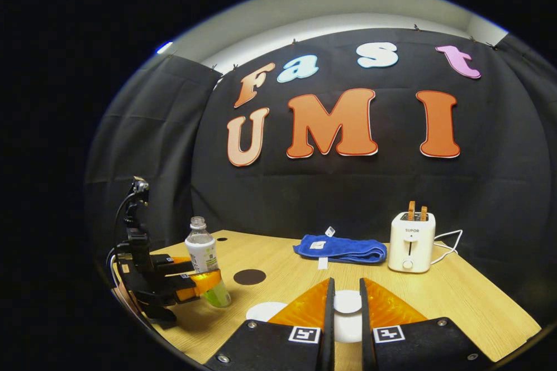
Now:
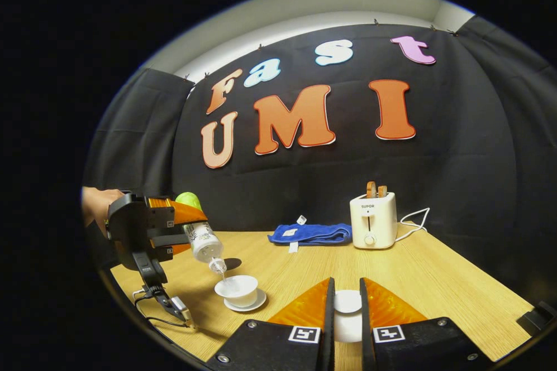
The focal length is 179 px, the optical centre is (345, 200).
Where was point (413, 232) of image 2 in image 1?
[446, 255]
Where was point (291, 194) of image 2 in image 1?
[322, 203]
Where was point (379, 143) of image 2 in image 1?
[422, 159]
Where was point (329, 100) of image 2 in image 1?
[373, 107]
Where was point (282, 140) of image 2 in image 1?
[319, 145]
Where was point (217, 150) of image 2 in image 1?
[243, 148]
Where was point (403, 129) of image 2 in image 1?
[448, 147]
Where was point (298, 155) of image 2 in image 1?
[335, 164]
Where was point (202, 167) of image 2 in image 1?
[226, 164]
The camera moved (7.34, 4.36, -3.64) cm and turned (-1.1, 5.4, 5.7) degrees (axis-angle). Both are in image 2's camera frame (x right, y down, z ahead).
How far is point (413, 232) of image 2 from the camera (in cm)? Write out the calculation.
In image 1: (446, 255)
Lens distortion: too large to triangulate
Estimated depth ≈ 57.1 cm
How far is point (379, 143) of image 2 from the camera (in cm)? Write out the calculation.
In image 1: (422, 159)
Lens distortion: too large to triangulate
Estimated depth ≈ 63.4 cm
